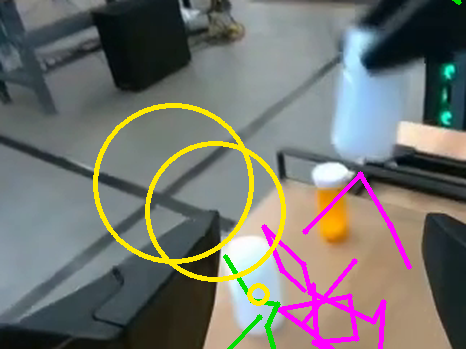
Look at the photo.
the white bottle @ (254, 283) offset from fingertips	Left: 3.2 cm; down: 11.8 cm; forward: 14.8 cm
